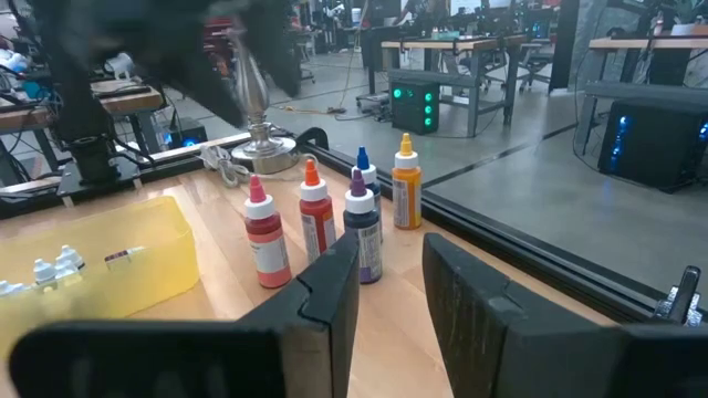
Looking through the camera, the surface at 89,252 is about 0.411 metres away.
Of the surface at 606,335 and the surface at 406,140, the more remote from the camera is the surface at 406,140.
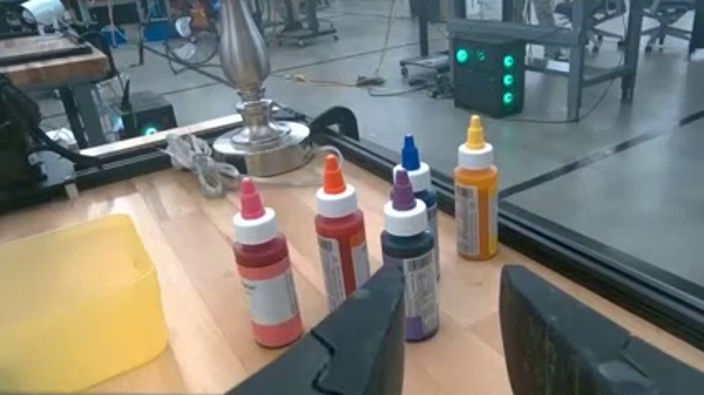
Looking through the camera, the surface at 396,238 is about 0.335 metres away.
Of the surface at 674,17 and the surface at 643,375, the more remote from the camera is the surface at 674,17.
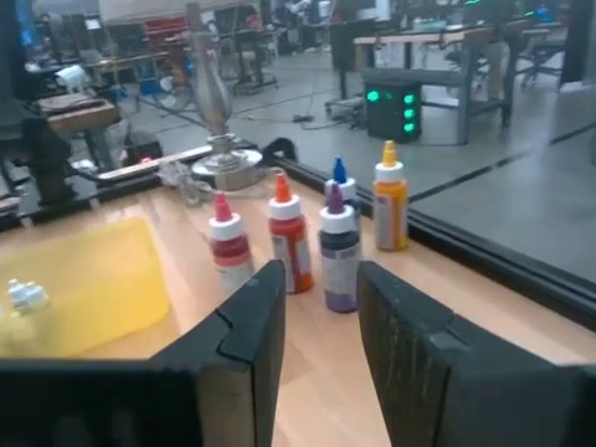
Looking through the camera, the surface at 477,225 is about 2.480 metres away.
Of the surface at 384,283 and the surface at 143,239, the more remote from the camera is the surface at 143,239.
